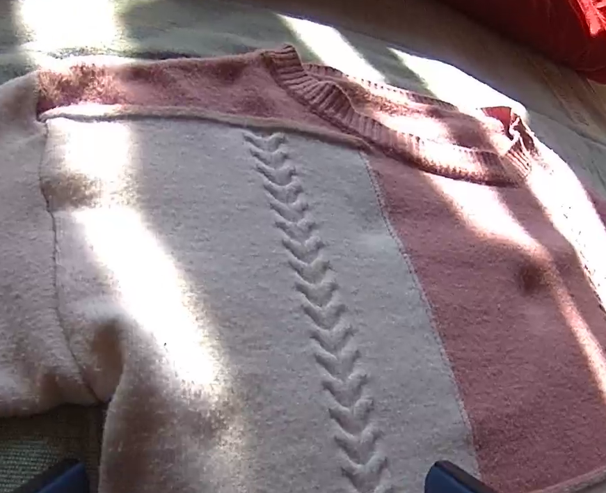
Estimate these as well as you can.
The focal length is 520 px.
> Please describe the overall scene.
A sweater in pale and dusky pink sections, with a ribbed neckline and a braided cable pattern down the front, is laid out flat. Bright streaks of light fall across it, and part of something red is visible in the upper right corner. Two dark gripper tips appear at the bottom edge.
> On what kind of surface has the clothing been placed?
It lies on what appears to be a greenish, fabric-like surface.
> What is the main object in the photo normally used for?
It is a garment worn on the upper body, normally for warmth.
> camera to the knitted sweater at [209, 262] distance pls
The camera is 19.9 cm from the knitted sweater at [209, 262].
